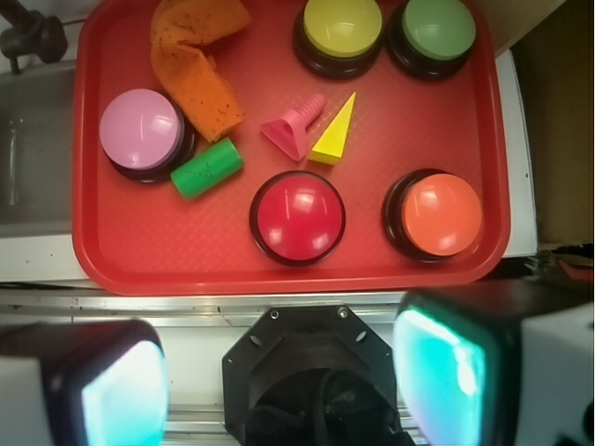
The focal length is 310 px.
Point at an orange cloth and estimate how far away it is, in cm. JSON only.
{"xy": [191, 65], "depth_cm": 25.4}
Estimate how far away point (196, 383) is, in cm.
27.9
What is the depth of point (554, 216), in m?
0.285
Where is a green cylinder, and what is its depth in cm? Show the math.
Position in the image: (206, 168)
Edges: (177, 189), (237, 150)
Span in pixels = sqrt((237 - 177)^2 + (189 - 150)^2) = 72 px
Real span: about 6.2 cm
Depth = focal length * real span / span in pixels = 310 * 6.2 / 72 = 26.7 cm
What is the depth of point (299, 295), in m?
0.282
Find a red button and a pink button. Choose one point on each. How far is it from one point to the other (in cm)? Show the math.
Red button: at (297, 216), depth: about 25.9 cm
Pink button: at (141, 132), depth: about 25.8 cm
Gap across the image: about 15.2 cm
Depth gap = 25.9 - 25.8 = 0.1 cm
Distance = sqrt(gap across the image^2 + depth gap^2) = sqrt(15.2^2 + 0.1^2) = 15.2 cm
